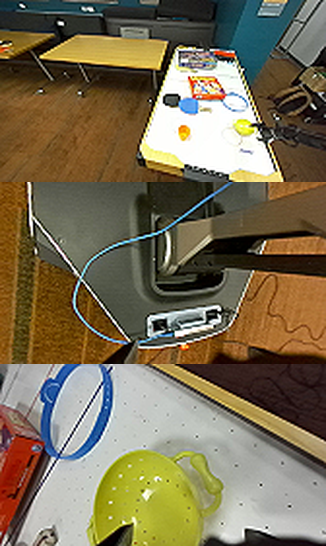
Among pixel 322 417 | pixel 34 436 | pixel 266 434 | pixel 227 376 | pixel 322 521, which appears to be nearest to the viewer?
pixel 322 521

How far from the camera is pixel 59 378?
0.372m

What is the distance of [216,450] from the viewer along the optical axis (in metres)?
0.180

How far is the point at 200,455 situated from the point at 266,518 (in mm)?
77

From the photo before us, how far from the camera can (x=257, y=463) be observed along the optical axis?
15.8cm

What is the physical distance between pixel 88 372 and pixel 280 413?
844mm

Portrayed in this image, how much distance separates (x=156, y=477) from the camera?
191 mm

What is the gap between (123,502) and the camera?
0.200 metres

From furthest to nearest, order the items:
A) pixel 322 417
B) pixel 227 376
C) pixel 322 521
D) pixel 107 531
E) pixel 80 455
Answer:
pixel 227 376
pixel 322 417
pixel 80 455
pixel 107 531
pixel 322 521

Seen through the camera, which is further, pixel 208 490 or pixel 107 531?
pixel 107 531

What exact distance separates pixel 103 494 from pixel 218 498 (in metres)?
0.121

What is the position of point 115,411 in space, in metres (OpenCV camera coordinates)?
(-0.073, -0.068, 0.273)

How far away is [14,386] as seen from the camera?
0.576 m

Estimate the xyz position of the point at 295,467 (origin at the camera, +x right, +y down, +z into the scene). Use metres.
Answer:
(0.108, 0.010, 0.142)

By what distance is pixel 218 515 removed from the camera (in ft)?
0.555

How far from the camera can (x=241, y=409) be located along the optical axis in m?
0.158

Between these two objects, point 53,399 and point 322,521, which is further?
point 53,399

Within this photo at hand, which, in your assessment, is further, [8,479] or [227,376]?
[227,376]

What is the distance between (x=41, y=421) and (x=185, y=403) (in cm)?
33.6

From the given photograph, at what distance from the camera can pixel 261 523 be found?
0.490 feet

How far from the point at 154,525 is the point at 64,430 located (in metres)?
0.272

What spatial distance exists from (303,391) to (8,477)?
3.495 ft

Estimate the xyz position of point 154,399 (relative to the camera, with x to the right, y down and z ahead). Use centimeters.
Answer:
(-1.1, -7.4, 23.4)
